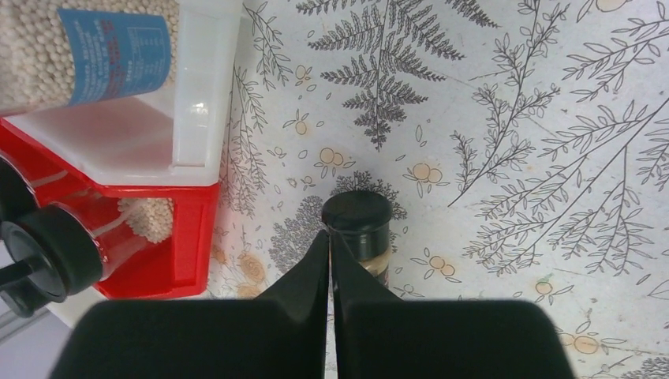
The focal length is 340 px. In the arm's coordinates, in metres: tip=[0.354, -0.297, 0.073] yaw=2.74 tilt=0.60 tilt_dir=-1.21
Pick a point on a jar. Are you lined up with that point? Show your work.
Jar: at (70, 241)
Going straight down, the gripper lands at: (381, 179)
Offset right in the picture ≈ -0.171 m
Offset up in the picture ≈ -0.038 m
Picture right, in the arm's axes = (cos(yaw), sin(yaw)) = (cos(2.74), sin(2.74)) = (-0.920, 0.391)
Picture up, in the arm's axes = (-sin(yaw), cos(yaw)) = (-0.391, -0.920)
Move = offset right × picture right + offset up × picture up = -0.171 × (-0.920, 0.391) + (-0.038) × (-0.391, -0.920) = (0.172, -0.032) m
Goal = tip + move = (0.354, -0.297) + (0.172, -0.032) = (0.526, -0.329) m
Length of the move = √(0.172² + (-0.032)²) = 0.175 m
Lined up (within 0.02 m)? 0.175 ≥ 0.02, so no
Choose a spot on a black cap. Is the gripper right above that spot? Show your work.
Black cap: at (356, 215)
Going straight down, the gripper lands at: (381, 179)
Offset right in the picture ≈ -0.003 m
Offset up in the picture ≈ -0.008 m
Picture right, in the arm's axes = (cos(yaw), sin(yaw)) = (cos(2.74), sin(2.74)) = (-0.920, 0.391)
Picture up, in the arm's axes = (-sin(yaw), cos(yaw)) = (-0.391, -0.920)
Move = offset right × picture right + offset up × picture up = -0.003 × (-0.920, 0.391) + (-0.008) × (-0.391, -0.920) = (0.006, 0.006) m
Goal = tip + move = (0.354, -0.297) + (0.006, 0.006) = (0.360, -0.291) m
Length of the move = √(0.006² + 0.006²) = 0.008 m
Lined up (within 0.02 m)? 0.008 < 0.02, so yes
